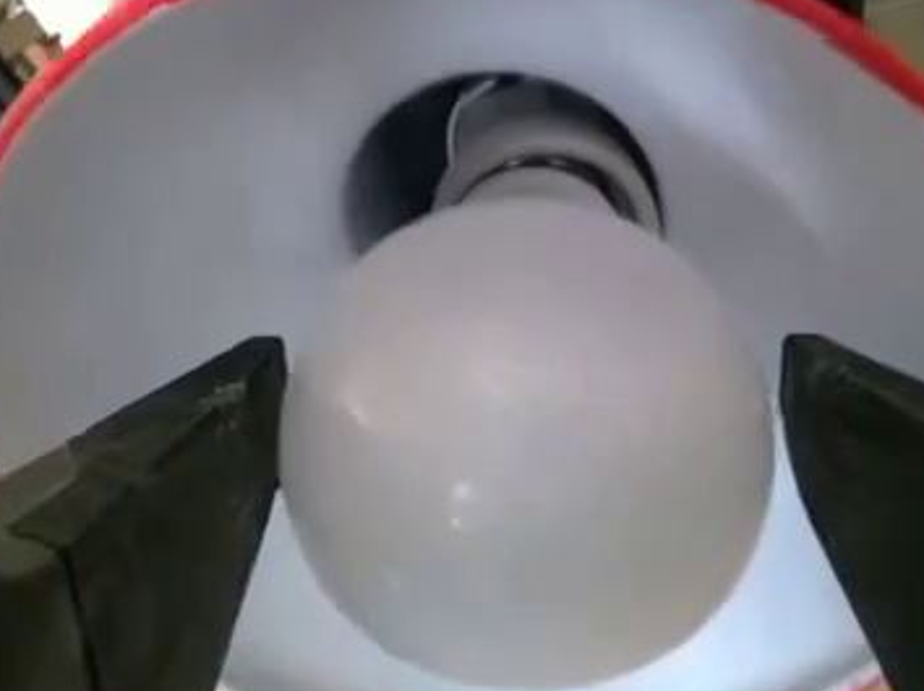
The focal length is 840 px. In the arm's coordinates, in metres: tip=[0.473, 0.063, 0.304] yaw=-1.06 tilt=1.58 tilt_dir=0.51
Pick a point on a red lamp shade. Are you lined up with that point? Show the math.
Red lamp shade: at (150, 160)
Going straight down, the gripper lands at: (542, 382)
Gap right in the image ≈ -0.029 m
Gap up in the image ≈ 0.006 m
Image right, in the arm's axes = (cos(yaw), sin(yaw)) = (cos(-1.06), sin(-1.06)) = (0.489, -0.872)
Image up, in the arm's axes = (-sin(yaw), cos(yaw)) = (0.872, 0.489)
Move = gap right × image right + gap up × image up = -0.029 × (0.489, -0.872) + 0.006 × (0.872, 0.489) = (-0.009, 0.028) m
Goal = tip + move = (0.473, 0.063) + (-0.009, 0.028) = (0.464, 0.091) m
Distance to move = √((-0.009)² + 0.028²) = 0.029 m
Lined up (within 0.02 m)? 0.029 ≥ 0.02, so no
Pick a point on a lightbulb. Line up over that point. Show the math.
Lightbulb: at (525, 452)
Going straight down, the gripper lands at: (542, 382)
Gap right in the image ≈ 0.000 m
Gap up in the image ≈ -0.023 m
Image right, in the arm's axes = (cos(yaw), sin(yaw)) = (cos(-1.06), sin(-1.06)) = (0.489, -0.872)
Image up, in the arm's axes = (-sin(yaw), cos(yaw)) = (0.872, 0.489)
Move = gap right × image right + gap up × image up = 0.000 × (0.489, -0.872) + (-0.023) × (0.872, 0.489) = (-0.020, -0.011) m
Goal = tip + move = (0.473, 0.063) + (-0.020, -0.011) = (0.453, 0.052) m
Distance to move = √((-0.020)² + (-0.011)²) = 0.023 m
Lined up to begin with (within 0.02 m)? 0.023 ≥ 0.02, so no
